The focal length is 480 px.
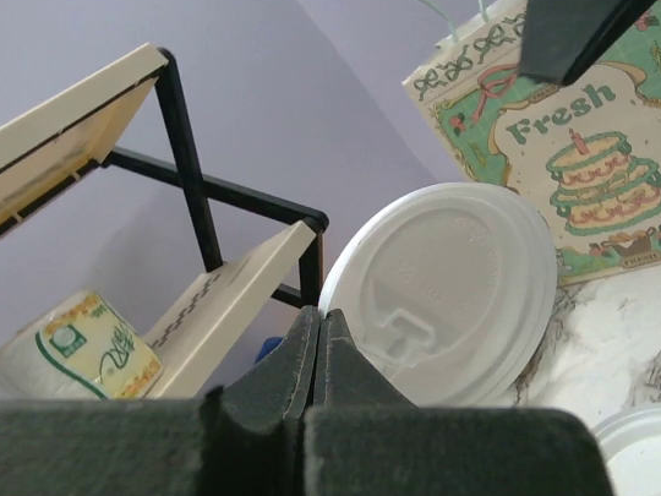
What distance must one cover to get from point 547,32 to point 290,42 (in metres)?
0.767

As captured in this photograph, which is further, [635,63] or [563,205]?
[563,205]

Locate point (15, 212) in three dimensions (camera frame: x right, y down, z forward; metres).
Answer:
(-0.332, -0.037, 0.510)

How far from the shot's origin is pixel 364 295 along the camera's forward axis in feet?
0.497

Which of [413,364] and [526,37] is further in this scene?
[413,364]

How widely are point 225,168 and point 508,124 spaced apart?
453 mm

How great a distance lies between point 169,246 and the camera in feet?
2.249

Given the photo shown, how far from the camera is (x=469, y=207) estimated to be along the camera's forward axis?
0.508 ft

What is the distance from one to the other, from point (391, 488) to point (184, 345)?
1.353ft

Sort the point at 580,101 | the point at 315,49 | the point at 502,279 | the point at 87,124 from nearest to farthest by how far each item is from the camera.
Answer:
1. the point at 502,279
2. the point at 580,101
3. the point at 87,124
4. the point at 315,49

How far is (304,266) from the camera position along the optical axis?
510mm

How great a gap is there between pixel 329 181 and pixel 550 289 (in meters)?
0.675

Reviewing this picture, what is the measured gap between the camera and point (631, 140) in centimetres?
38.5

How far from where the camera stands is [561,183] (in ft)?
1.419

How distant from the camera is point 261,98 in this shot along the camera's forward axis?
2.558 ft

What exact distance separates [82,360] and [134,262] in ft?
1.069

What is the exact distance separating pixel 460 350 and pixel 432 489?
0.154 metres

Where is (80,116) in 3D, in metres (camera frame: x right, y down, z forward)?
(-0.186, -0.097, 0.361)

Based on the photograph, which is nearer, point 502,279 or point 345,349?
point 345,349

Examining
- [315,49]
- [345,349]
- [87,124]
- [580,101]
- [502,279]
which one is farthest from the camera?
[315,49]

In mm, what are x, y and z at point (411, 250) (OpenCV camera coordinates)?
(27, 1, 156)

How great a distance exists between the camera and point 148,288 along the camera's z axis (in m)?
0.666

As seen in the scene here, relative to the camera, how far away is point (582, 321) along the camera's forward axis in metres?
0.443
